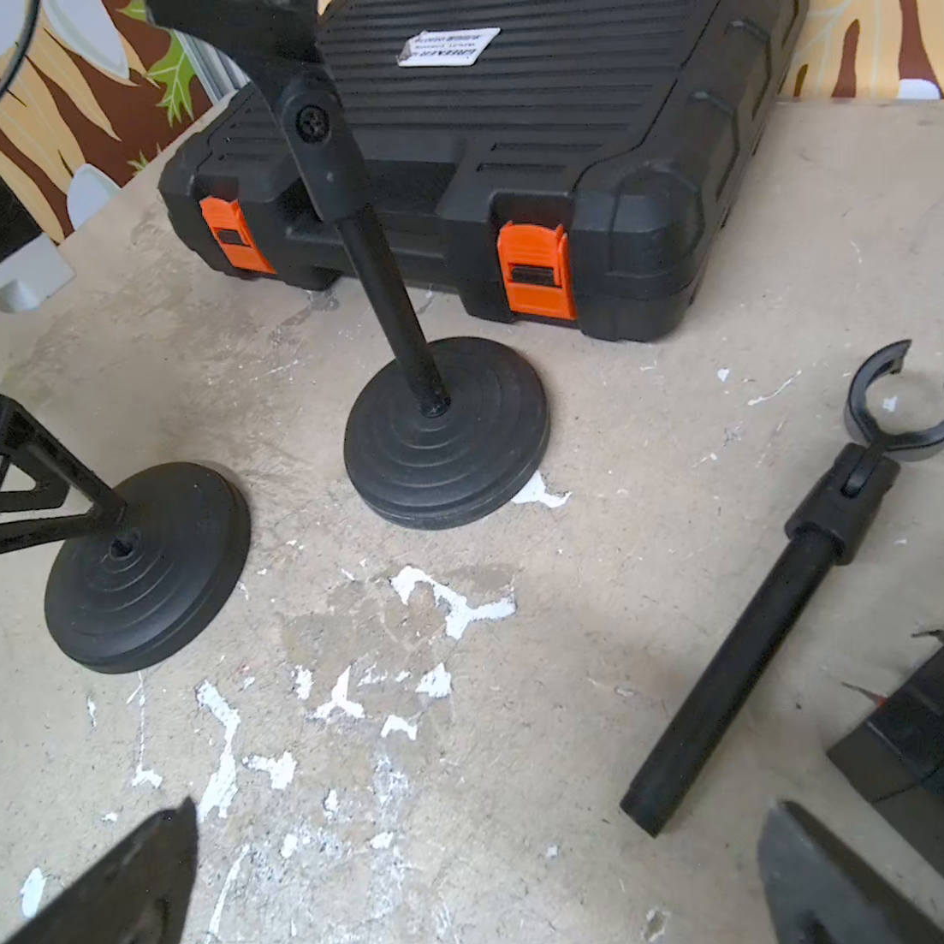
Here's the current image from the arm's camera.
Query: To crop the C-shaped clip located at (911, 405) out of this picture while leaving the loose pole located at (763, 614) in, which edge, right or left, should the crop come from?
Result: Right.
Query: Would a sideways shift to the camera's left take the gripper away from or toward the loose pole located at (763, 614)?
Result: Away from.
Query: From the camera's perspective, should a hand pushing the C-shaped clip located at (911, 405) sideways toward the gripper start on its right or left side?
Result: Right.
